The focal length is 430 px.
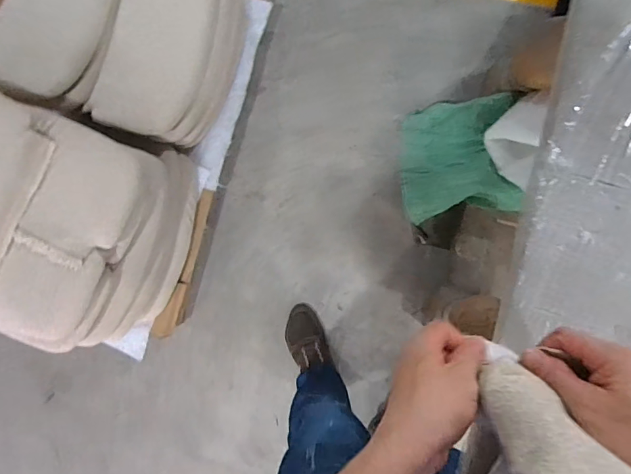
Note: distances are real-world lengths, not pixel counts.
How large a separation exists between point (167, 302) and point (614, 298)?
95.8cm

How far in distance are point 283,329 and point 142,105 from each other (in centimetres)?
71.7

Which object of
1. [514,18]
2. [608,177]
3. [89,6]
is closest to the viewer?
[608,177]

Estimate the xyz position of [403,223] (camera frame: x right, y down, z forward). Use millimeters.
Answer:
(256, -44, 1282)

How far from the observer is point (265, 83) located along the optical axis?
127.6 cm

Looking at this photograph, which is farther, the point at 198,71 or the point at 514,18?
the point at 514,18

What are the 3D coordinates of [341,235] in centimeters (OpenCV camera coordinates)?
(7.4, -0.9, 128.5)

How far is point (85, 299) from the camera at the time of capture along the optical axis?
841mm

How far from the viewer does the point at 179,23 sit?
36.73 inches

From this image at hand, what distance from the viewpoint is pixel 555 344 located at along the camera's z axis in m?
0.404

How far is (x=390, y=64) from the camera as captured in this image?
4.173ft

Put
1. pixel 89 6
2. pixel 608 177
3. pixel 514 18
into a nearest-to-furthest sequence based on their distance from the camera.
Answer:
pixel 608 177
pixel 89 6
pixel 514 18

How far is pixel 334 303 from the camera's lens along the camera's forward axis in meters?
1.275

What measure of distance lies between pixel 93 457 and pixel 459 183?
50.80 inches

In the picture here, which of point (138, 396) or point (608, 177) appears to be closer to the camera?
point (608, 177)

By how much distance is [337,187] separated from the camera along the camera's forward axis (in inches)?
50.32

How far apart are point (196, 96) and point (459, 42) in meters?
0.781

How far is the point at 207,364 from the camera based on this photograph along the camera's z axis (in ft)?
4.191

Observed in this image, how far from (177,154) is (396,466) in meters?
0.922

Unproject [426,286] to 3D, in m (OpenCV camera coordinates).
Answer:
(0.327, 0.143, 1.314)

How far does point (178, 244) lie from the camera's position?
3.624 ft

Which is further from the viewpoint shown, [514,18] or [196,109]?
[514,18]

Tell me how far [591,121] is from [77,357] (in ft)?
4.573
